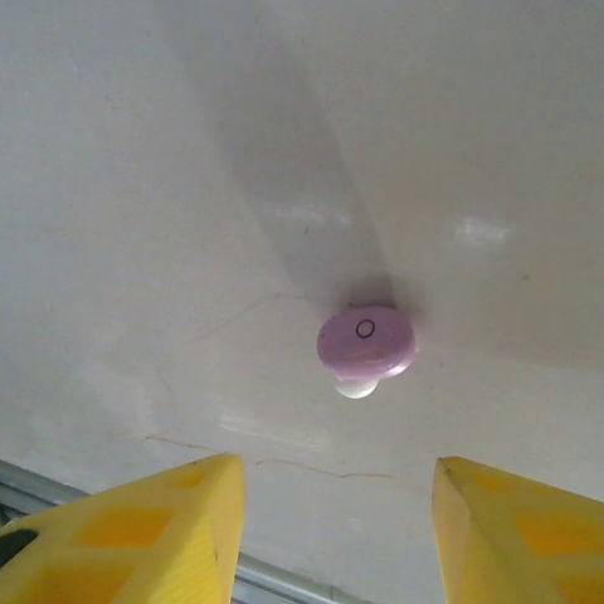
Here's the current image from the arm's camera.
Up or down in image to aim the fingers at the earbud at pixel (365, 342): Up
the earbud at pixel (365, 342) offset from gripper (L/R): Right: 0.5cm
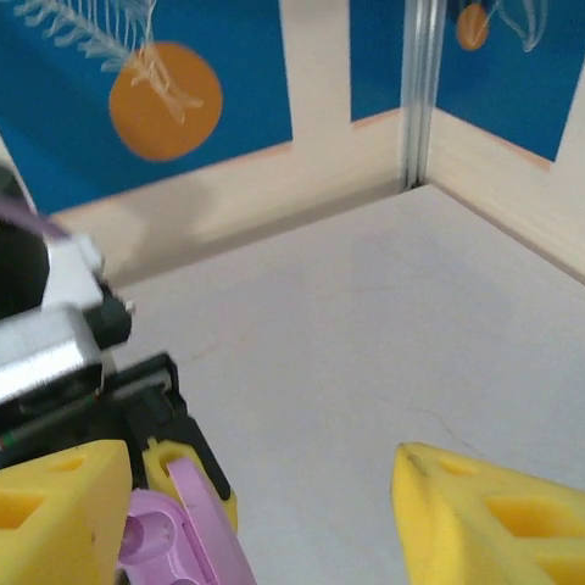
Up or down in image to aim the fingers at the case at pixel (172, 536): Down
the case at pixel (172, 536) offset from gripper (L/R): Left: 3.0cm
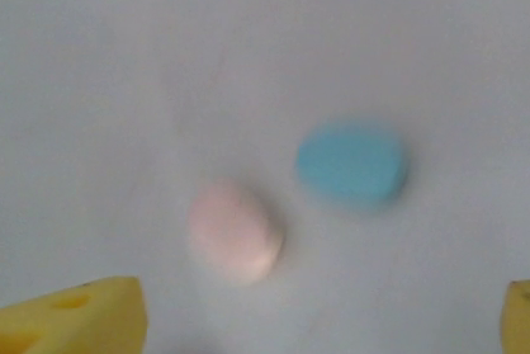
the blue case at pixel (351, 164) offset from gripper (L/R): Right: 1.5cm
